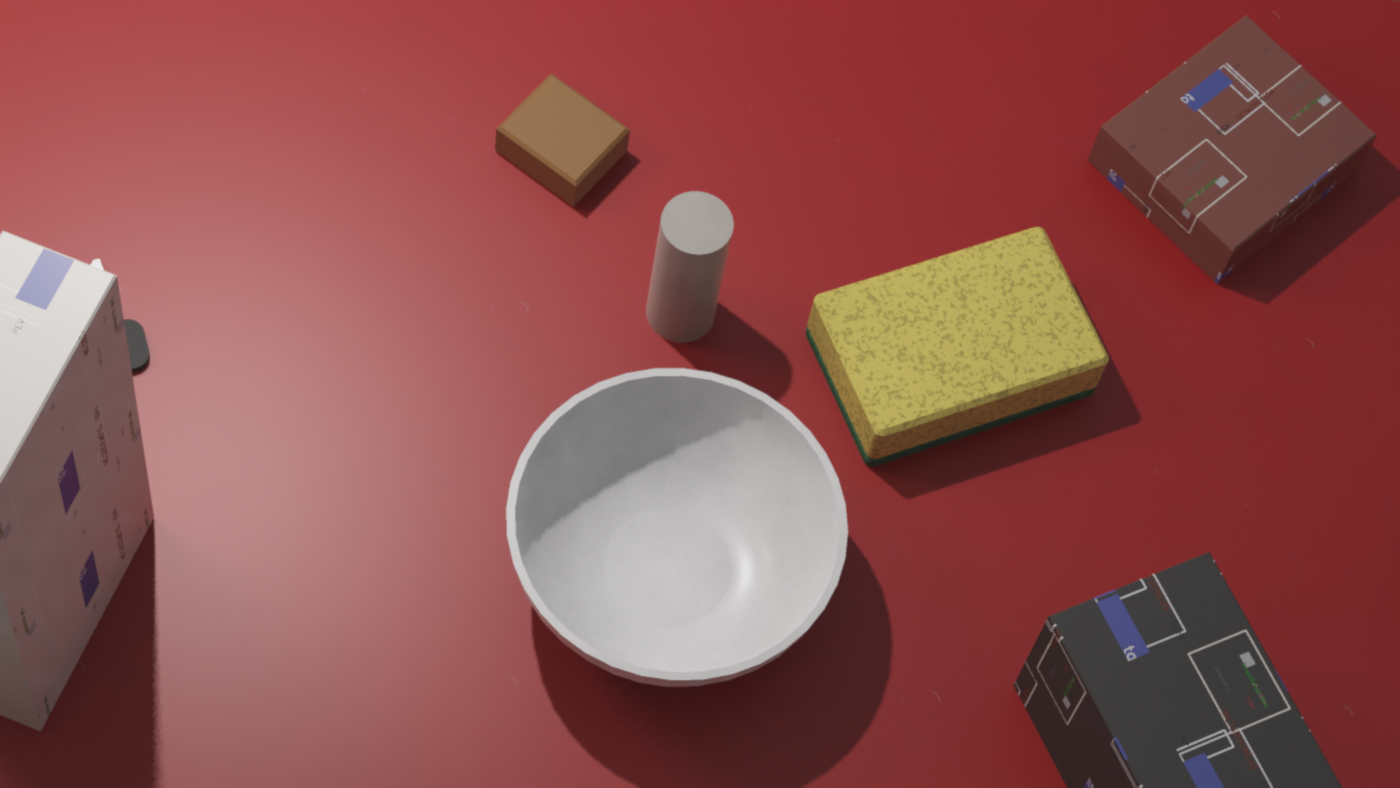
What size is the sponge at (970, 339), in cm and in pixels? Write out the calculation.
True size ~ 10.1 cm
Endpoints: (829, 386), (1081, 303)
Size in pixels = sqrt((1081 - 829)**2 + (386 - 303)**2) = 265 px
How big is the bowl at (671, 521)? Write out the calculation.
True size ~ 12.2 cm
Endpoints: (558, 408), (793, 643)
Size in pixels = sqrt((793 - 558)**2 + (643 - 408)**2) = 332 px
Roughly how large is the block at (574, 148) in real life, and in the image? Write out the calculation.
True size ~ 4.3 cm
Endpoints: (517, 107), (606, 171)
Size in pixels = sqrt((606 - 517)**2 + (171 - 107)**2) = 110 px
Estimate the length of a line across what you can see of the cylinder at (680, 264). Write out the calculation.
True size ~ 2.6 cm
Endpoints: (654, 260), (723, 273)
Size in pixels = sqrt((723 - 654)**2 + (273 - 260)**2) = 70 px
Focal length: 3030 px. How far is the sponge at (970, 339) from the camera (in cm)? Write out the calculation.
Depth = focal length * true size / size in pixels = 3030 * 10.1 / 265 = 115.5 cm
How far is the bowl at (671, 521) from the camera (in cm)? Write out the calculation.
Depth = focal length * true size / size in pixels = 3030 * 12.2 / 332 = 111.3 cm
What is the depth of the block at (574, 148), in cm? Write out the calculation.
Depth = focal length * true size / size in pixels = 3030 * 4.3 / 110 = 118.4 cm
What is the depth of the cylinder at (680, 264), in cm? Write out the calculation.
Depth = focal length * true size / size in pixels = 3030 * 2.6 / 70 = 112.5 cm
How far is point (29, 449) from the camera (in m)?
0.928
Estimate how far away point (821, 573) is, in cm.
109.2
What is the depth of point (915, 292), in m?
1.150
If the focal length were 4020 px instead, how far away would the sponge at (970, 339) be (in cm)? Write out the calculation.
Depth = focal length * true size / size in pixels = 4020 * 10.1 / 265 = 153.2 cm
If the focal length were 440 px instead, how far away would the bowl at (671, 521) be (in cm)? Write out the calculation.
Depth = focal length * true size / size in pixels = 440 * 12.2 / 332 = 16.2 cm
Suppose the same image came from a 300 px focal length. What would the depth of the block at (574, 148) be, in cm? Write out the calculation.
Depth = focal length * true size / size in pixels = 300 * 4.3 / 110 = 11.7 cm
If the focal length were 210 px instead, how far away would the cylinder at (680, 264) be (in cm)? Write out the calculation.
Depth = focal length * true size / size in pixels = 210 * 2.6 / 70 = 7.8 cm
